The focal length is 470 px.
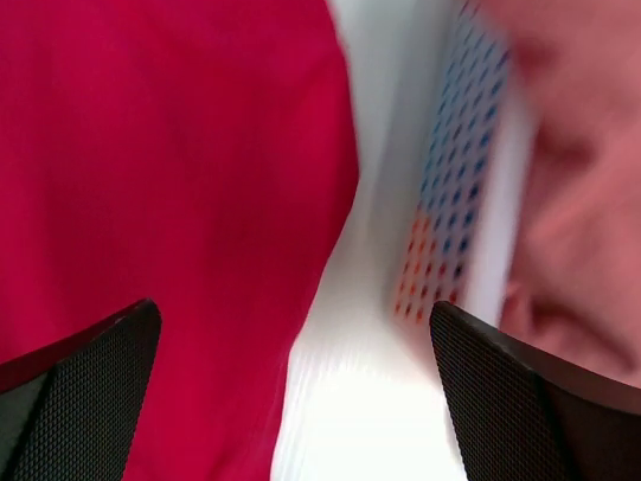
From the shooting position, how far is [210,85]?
21.6cm

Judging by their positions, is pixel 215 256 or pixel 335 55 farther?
pixel 335 55

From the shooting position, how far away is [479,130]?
0.182 meters

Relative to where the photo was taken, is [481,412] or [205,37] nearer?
[481,412]

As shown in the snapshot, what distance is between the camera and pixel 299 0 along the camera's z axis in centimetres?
23.2

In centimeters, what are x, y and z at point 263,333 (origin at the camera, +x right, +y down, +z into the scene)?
(-2.8, 4.6, 22.7)

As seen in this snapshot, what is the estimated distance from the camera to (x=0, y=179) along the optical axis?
0.602ft

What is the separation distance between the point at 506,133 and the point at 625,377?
81 mm

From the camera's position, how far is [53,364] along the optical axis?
0.090 metres

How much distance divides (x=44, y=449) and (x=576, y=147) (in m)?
0.148

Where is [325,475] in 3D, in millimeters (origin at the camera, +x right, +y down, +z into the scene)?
(3, 127, 246)

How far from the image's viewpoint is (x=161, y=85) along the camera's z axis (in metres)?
0.208

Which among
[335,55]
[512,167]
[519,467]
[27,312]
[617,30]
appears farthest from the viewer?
[335,55]

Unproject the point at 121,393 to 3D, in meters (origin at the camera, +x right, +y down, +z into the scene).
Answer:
(-0.052, 0.040, 0.118)

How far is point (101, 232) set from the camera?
199 mm

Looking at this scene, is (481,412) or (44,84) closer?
(481,412)

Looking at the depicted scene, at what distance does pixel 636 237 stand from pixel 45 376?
15.6cm

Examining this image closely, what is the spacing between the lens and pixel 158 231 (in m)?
0.207

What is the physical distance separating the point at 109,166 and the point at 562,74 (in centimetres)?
17.3

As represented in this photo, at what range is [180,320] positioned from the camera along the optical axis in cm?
21.1

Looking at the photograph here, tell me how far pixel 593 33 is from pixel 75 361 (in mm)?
149

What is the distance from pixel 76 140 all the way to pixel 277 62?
10.0cm

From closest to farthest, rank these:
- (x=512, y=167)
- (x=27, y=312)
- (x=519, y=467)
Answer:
(x=519, y=467) < (x=512, y=167) < (x=27, y=312)
